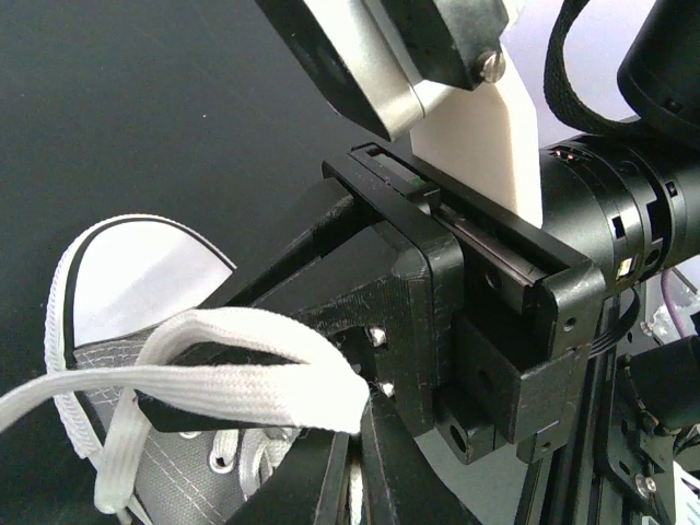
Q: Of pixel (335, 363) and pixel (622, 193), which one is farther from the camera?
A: Pixel (622, 193).
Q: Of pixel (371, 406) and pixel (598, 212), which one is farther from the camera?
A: Pixel (598, 212).
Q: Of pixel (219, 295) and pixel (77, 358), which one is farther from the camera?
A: Pixel (77, 358).
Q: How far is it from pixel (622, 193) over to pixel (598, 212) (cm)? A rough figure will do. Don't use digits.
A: One centimetre.
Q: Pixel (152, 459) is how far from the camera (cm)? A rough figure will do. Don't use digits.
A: Fourteen centimetres.
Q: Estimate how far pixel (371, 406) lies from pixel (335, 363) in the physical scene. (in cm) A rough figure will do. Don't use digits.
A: One centimetre.
